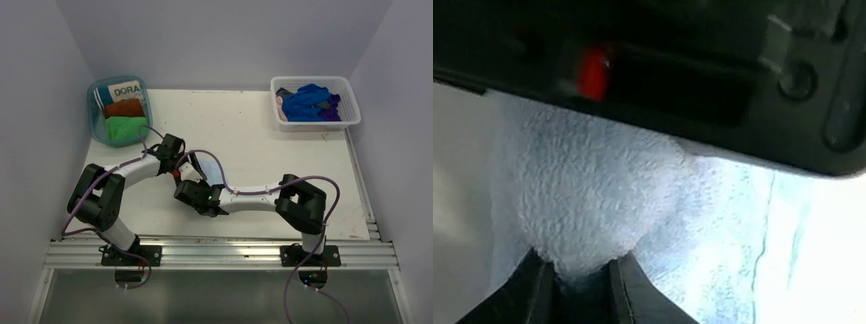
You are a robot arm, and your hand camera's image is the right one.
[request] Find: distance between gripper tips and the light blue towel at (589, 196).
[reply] about 36 millimeters
